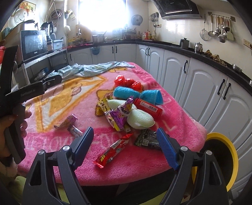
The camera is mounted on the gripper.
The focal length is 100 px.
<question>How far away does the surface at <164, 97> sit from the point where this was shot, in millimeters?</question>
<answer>The surface at <164, 97> is at a depth of 371 millimeters.</answer>
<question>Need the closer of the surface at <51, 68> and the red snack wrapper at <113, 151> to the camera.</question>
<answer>Of the surface at <51, 68> and the red snack wrapper at <113, 151>, the shallower in depth is the red snack wrapper at <113, 151>.</answer>
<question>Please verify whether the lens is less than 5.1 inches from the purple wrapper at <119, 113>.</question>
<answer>no</answer>
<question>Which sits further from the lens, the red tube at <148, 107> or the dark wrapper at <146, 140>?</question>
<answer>Between the dark wrapper at <146, 140> and the red tube at <148, 107>, the one lying at greater depth is the red tube.</answer>
